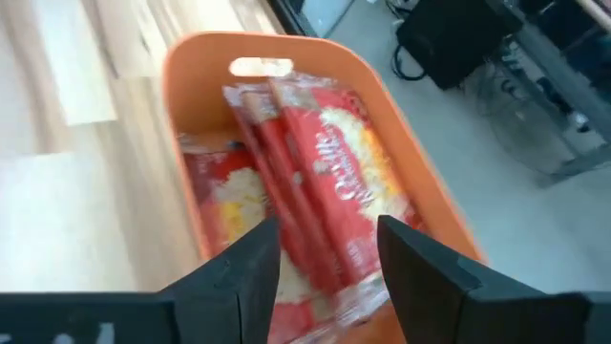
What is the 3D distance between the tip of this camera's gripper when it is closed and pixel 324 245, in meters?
0.11

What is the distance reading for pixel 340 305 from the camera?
208 millimetres

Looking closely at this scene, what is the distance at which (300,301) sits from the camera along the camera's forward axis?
0.24 m

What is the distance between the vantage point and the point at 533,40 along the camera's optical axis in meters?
2.02

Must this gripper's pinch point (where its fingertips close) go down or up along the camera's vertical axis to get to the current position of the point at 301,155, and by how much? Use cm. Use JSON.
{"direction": "up", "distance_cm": 3.1}

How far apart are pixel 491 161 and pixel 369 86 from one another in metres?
2.00

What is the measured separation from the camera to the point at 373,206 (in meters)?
0.23

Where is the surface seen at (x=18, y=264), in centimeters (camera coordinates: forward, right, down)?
(21.9, -20.3, 6.5)

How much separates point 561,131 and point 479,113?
69.5 cm

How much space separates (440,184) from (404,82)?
6.162ft

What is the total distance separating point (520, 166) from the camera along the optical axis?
80.49 inches

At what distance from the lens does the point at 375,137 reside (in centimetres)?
27.7

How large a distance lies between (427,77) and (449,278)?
7.544 ft

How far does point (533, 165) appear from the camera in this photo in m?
2.12

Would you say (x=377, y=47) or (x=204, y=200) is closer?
(x=204, y=200)

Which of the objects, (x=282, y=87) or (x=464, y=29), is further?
(x=464, y=29)

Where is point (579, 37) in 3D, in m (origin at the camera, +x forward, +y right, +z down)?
(1.983, 1.778, -0.874)

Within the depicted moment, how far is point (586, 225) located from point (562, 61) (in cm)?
108.9

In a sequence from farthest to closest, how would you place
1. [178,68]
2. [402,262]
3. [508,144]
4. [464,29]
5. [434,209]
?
[508,144] > [464,29] > [434,209] > [178,68] > [402,262]

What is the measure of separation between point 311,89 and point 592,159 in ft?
8.61

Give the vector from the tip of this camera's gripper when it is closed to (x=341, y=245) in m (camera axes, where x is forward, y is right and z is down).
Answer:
(0.097, 0.015, 0.029)

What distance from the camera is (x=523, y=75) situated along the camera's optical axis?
2291 mm

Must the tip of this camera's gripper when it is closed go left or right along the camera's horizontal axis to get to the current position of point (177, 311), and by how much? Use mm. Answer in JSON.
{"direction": "left", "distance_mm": 25}

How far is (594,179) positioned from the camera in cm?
237.5

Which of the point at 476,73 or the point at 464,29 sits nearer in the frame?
the point at 464,29

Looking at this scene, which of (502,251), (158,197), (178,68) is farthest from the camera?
(502,251)

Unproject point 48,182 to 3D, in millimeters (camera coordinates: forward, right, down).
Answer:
(250, -208, 8)
